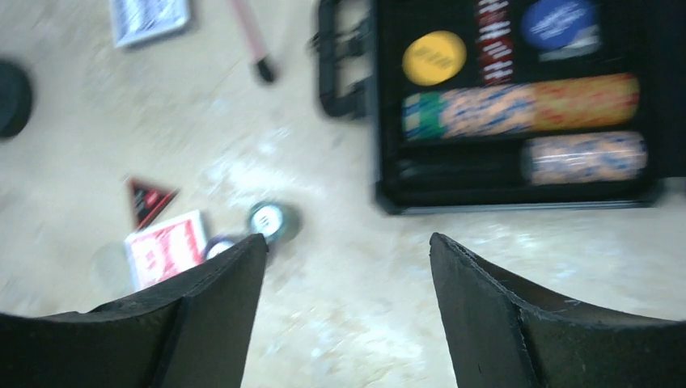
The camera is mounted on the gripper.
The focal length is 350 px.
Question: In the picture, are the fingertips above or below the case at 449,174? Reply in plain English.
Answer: The fingertips appear below the case at 449,174 in the picture.

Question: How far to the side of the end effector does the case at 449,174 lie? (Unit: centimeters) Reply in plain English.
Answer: In the left-right direction, the case at 449,174 is displaced from the claw by 9.1cm right.

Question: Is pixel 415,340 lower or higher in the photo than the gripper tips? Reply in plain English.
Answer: In the photo, pixel 415,340 appears lower than the gripper tips.

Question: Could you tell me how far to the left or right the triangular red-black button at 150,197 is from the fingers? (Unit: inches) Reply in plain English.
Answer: The lateral shift required before the jaws line up with the triangular red-black button at 150,197 is 8.6in left.

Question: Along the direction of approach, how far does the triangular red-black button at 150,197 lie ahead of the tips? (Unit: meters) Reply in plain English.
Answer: In the pointing direction, the distance still to close between the jaws and the triangular red-black button at 150,197 is 0.186m.

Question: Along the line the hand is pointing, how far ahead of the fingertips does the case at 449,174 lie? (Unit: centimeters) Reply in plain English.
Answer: Moving straight along its axis, the tool tip reaches the level of the case at 449,174 after 14.9cm.

